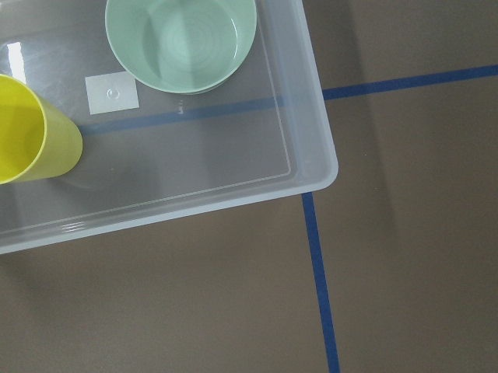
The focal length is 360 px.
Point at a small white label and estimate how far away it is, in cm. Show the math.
Position in the image: (111, 92)
Edges: (87, 96), (136, 89)
Span in pixels = √((136 − 87)² + (96 − 89)²) = 49 px
True span ≈ 4.4 cm
Distance from the camera = focal length × true span ÷ span in pixels = 360 × 4.4 ÷ 49 = 32.3 cm
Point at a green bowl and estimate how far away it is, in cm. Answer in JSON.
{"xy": [180, 46], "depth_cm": 32.8}
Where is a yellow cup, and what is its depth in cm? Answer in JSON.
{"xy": [54, 144], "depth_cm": 26.4}
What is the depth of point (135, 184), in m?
0.325
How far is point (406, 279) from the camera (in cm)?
32.9
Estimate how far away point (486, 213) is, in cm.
33.1
